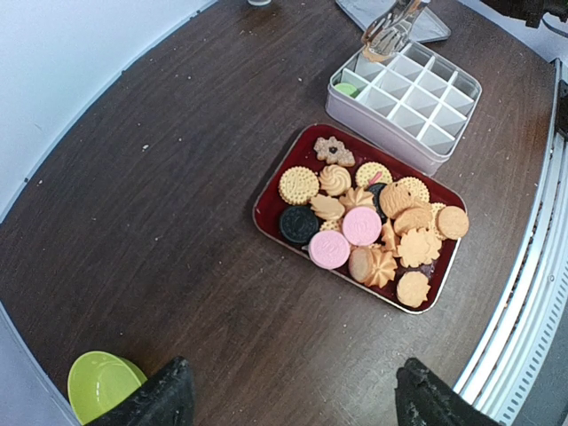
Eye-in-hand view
Should a planner that only sees the left half of the picture be able to grasp the lime green bowl near 103,379? -> yes
Suppose the planner mirrors the frame horizontally. Which side, left or right, holds the lime green bowl near 103,379? -> right
